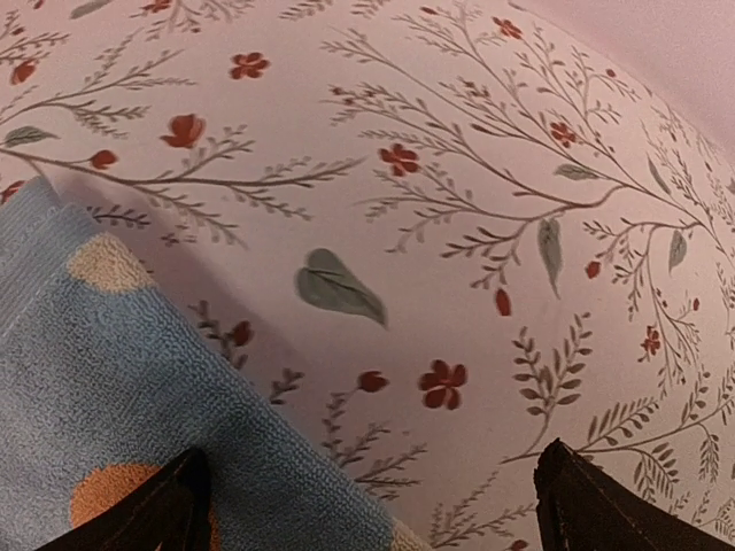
**Could you check which is nearer to the camera, pixel (49, 170) or pixel (617, 188)?**
pixel (49, 170)

**camera to pixel (378, 347) distance pls
[cm] Digits only.**
11.9

**Estimate, in the real 3D scene, the distance from pixel (617, 188) to pixel (485, 308). [cm] Digits only.**
10.5

**Could you estimate how far pixel (218, 78) is from the camera, in cm? Digits only.**
13.5

**How far does pixel (485, 308) lie from the point of view of this shot, in cm? Digits only.**
13.1

**I need to know: is pixel (524, 473) over 20 cm from the camera?**
no

